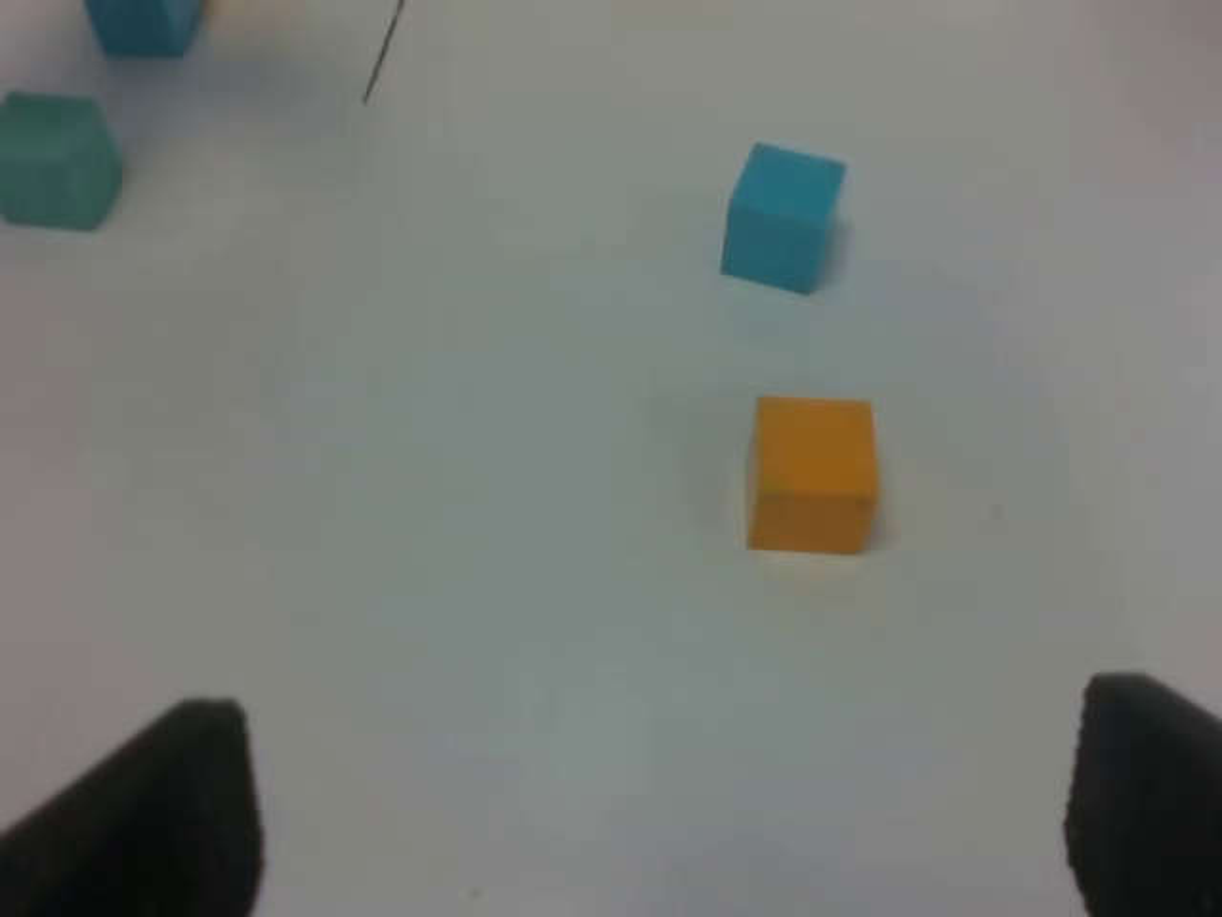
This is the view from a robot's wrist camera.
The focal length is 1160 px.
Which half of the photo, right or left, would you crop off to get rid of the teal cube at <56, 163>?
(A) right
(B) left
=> (B) left
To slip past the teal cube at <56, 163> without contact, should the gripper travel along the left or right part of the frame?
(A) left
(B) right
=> (B) right
